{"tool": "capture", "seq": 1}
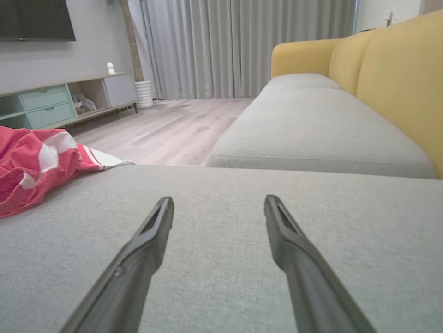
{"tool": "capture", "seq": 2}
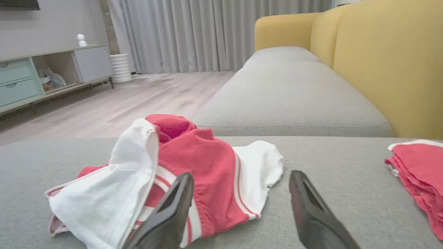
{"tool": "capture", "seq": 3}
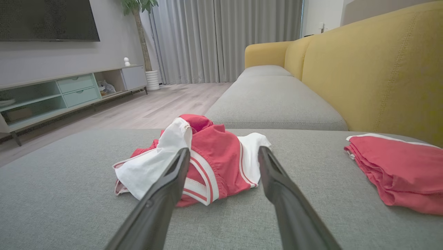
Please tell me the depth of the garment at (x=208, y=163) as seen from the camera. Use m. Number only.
0.2

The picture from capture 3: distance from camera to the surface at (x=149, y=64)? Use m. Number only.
3.2

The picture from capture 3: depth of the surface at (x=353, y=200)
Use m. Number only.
0.2

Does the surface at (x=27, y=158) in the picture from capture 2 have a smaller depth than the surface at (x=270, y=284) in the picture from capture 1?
no

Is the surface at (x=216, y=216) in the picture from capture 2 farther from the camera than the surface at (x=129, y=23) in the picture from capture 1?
no

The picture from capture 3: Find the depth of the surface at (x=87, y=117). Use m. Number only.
2.0

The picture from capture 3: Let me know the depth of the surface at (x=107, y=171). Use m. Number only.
0.3

